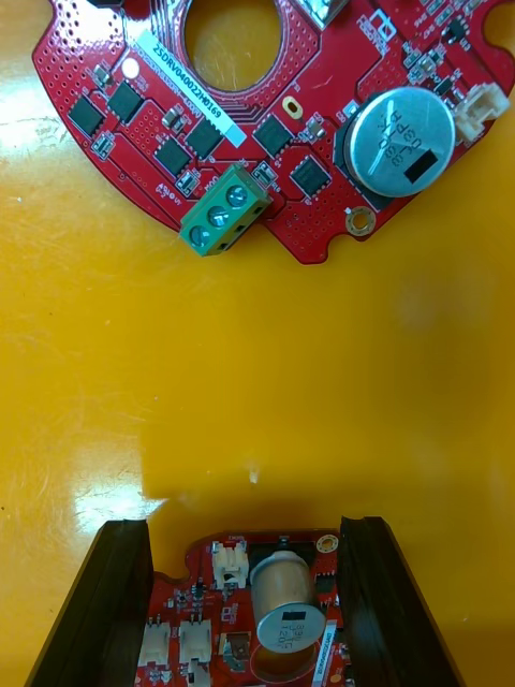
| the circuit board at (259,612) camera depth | 3.8in |
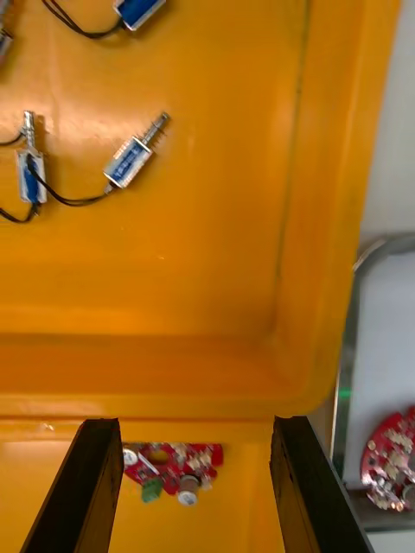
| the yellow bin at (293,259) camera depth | 8.8in |
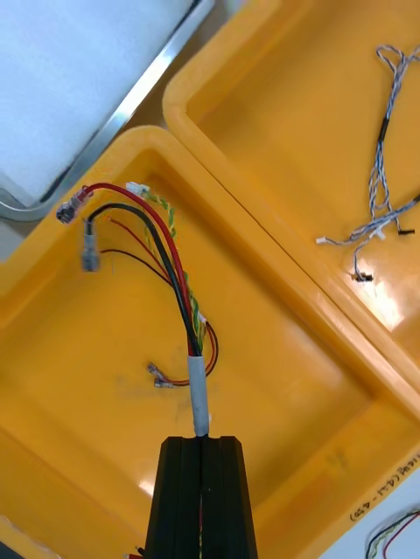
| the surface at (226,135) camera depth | 11.5in |
